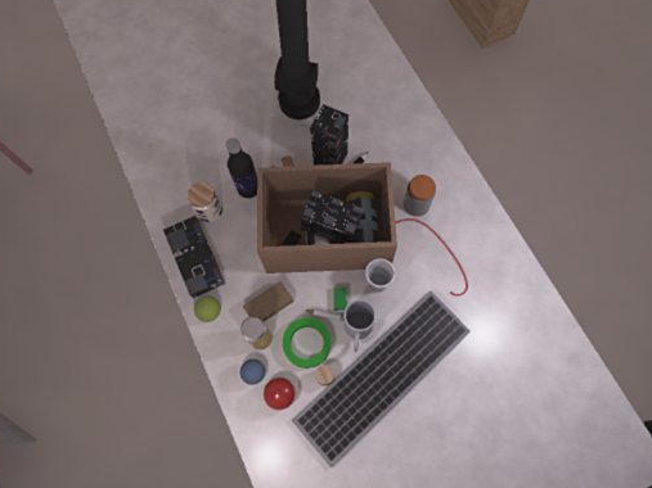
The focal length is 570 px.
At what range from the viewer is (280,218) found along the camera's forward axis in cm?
143.1

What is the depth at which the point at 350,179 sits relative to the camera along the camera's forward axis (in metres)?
1.34

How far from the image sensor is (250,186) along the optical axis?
1.39 meters

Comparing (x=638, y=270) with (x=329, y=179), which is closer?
(x=329, y=179)

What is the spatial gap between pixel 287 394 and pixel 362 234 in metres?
0.40

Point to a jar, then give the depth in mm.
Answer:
(419,195), 1323 mm

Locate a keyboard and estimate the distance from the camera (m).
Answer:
(380,378), 1.291 m

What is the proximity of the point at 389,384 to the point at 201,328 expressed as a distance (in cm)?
45.2

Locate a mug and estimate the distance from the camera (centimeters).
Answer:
[359, 319], 134.5 centimeters

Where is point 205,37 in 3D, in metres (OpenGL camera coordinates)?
(-0.342, 0.584, -1.616)

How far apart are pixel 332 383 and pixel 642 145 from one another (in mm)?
1863

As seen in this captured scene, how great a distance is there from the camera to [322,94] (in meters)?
1.55

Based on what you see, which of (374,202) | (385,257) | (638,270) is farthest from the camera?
(638,270)

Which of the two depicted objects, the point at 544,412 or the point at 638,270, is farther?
the point at 638,270

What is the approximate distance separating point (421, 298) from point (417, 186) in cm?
26.5

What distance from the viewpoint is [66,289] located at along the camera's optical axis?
7.382 feet

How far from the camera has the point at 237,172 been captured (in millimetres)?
1318

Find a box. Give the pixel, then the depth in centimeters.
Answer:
[329,136], 129.4 centimeters

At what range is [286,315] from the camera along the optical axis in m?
1.36

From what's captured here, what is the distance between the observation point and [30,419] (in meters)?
2.10

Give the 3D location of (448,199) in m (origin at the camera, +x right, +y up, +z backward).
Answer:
(0.308, 0.112, -1.440)
